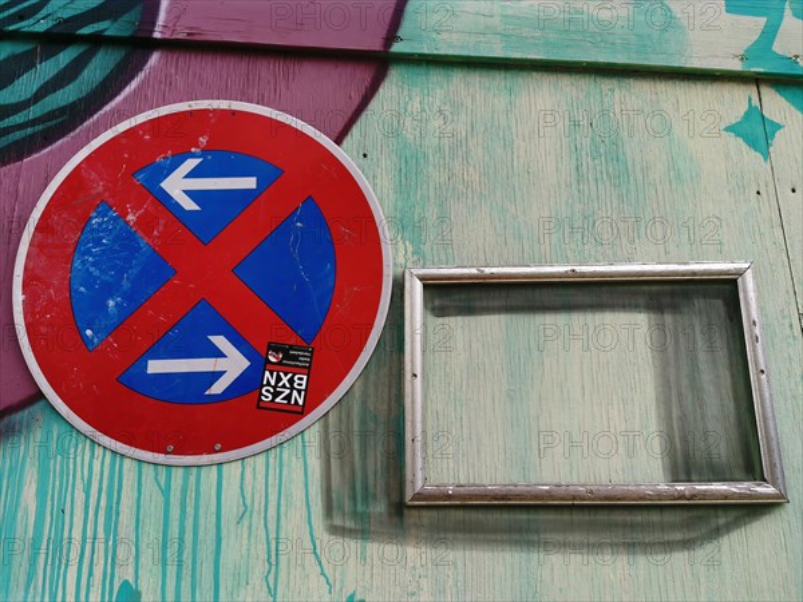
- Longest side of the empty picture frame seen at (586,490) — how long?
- 0.57 m.
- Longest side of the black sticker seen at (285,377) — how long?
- 0.11 m.
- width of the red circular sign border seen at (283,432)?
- 0.60 m.
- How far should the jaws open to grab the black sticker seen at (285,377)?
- 0.07 m.
